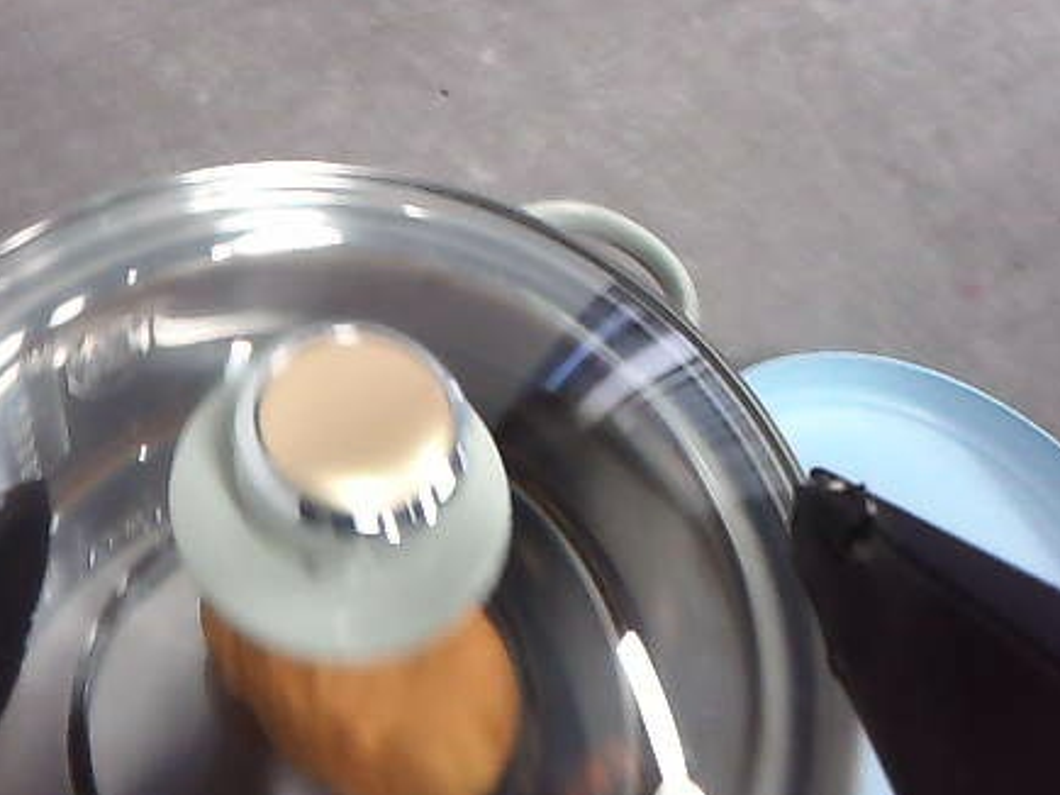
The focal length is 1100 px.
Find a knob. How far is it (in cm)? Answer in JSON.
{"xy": [339, 491], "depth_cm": 20.8}
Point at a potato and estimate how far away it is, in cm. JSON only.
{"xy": [374, 727], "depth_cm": 27.2}
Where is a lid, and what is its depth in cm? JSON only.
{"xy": [291, 508], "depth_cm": 21.0}
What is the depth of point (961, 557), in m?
0.107
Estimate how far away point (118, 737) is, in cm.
32.0
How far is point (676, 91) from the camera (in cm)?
60.4
